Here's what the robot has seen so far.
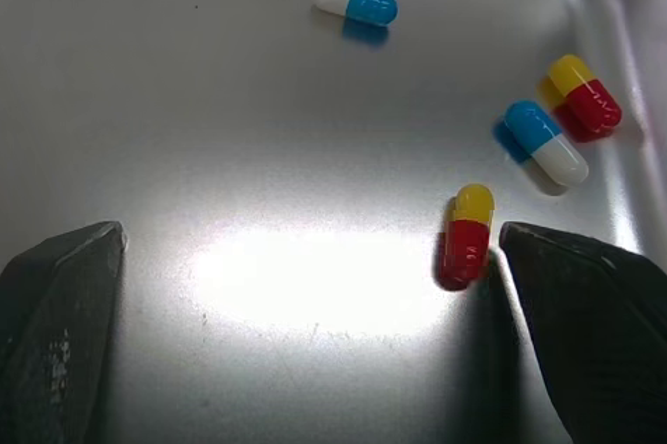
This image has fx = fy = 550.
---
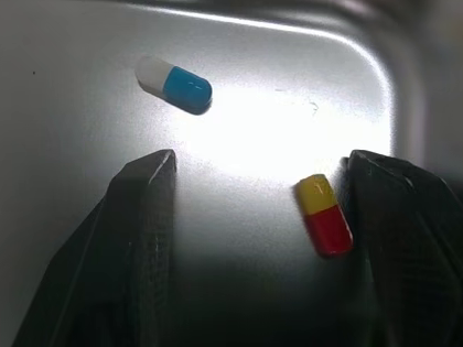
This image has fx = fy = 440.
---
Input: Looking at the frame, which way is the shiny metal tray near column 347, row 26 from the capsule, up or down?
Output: up
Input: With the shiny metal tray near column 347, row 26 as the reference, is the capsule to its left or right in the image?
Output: left
